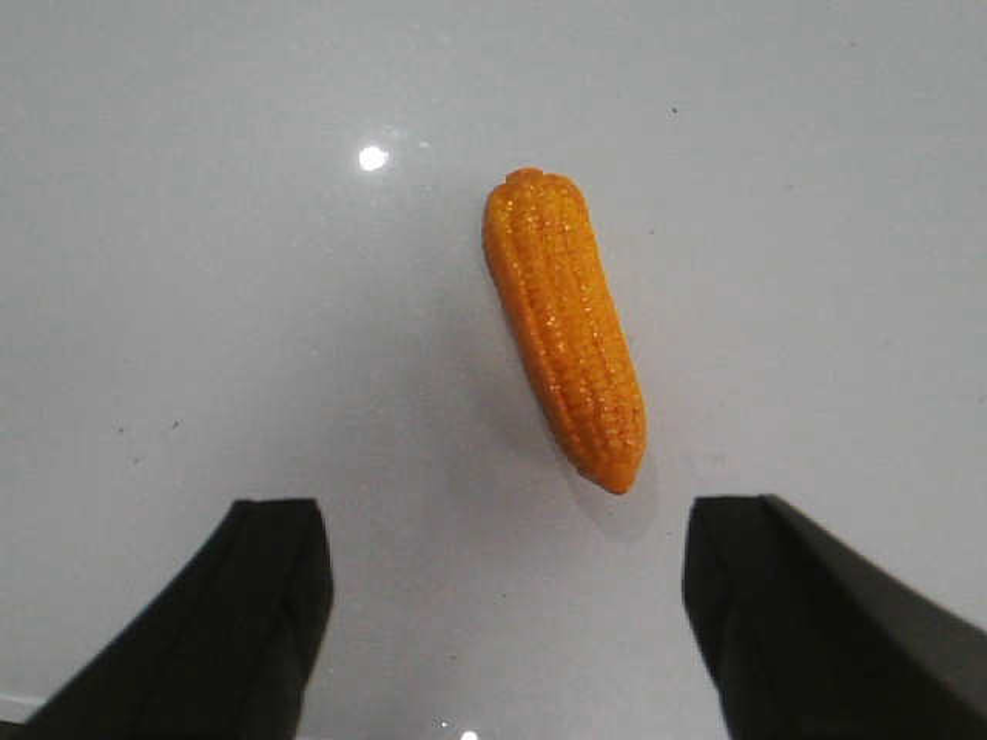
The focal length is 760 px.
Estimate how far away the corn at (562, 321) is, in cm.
30.8
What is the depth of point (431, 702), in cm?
29.3
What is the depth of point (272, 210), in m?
0.357
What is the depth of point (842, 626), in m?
0.081
